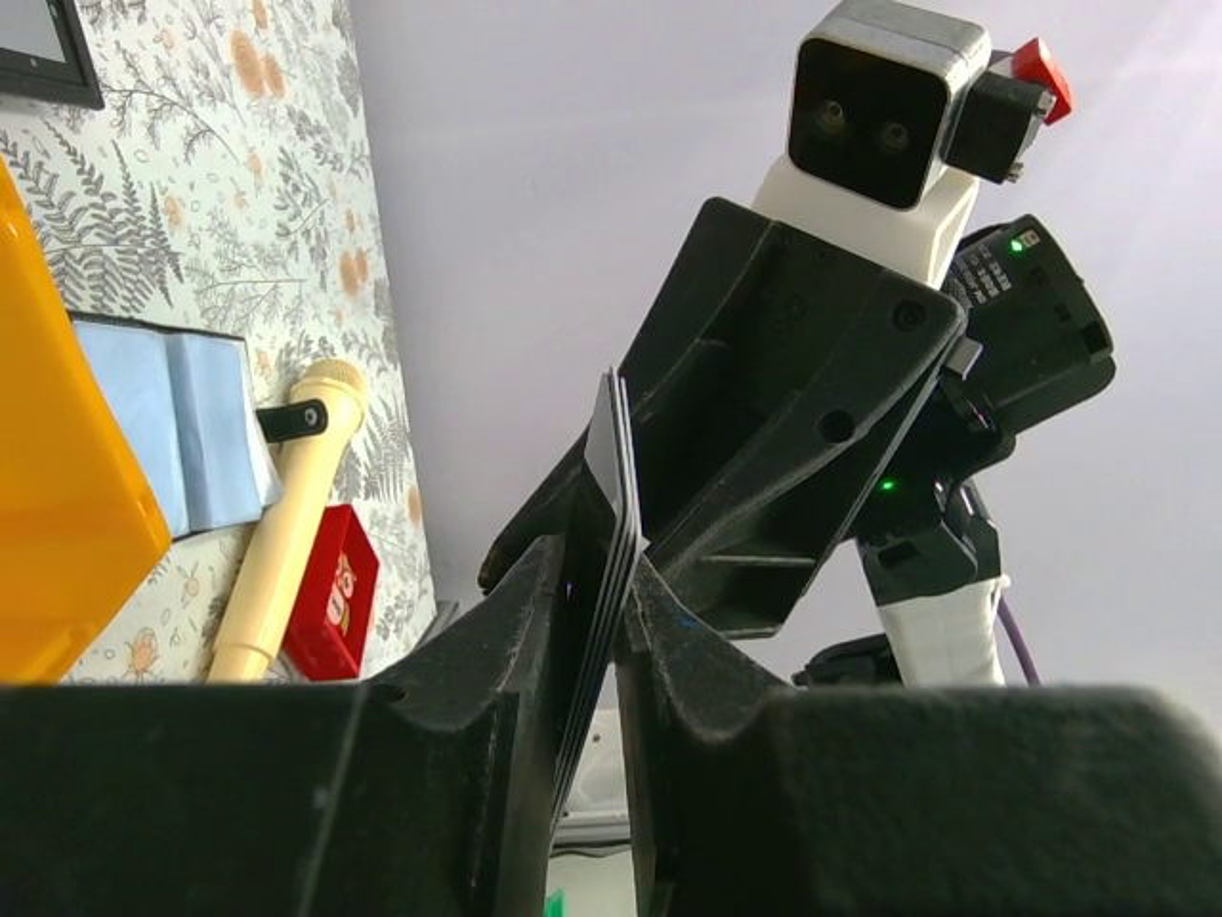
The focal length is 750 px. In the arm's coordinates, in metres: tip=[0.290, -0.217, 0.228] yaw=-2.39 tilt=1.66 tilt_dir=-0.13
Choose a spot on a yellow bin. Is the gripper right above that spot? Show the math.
Yellow bin: at (83, 524)
Where the gripper would land: left of the image
Offset right in the image ≈ -0.008 m (measured parallel to the ground, though from here the point appears right of the landing spot)
Offset up in the image ≈ 0.066 m
Image right, in the arm's axes = (cos(yaw), sin(yaw)) = (cos(-2.39), sin(-2.39)) = (-0.731, -0.683)
Image up, in the arm's axes = (-sin(yaw), cos(yaw)) = (0.683, -0.731)
Move = offset right × image right + offset up × image up = -0.008 × (-0.731, -0.683) + 0.066 × (0.683, -0.731) = (0.051, -0.043) m
New position = tip + move = (0.290, -0.217) + (0.051, -0.043) = (0.341, -0.260) m
Length of the move = √(0.051² + (-0.043)²) = 0.067 m
Lined up (within 0.02 m)? 0.067 ≥ 0.02, so no
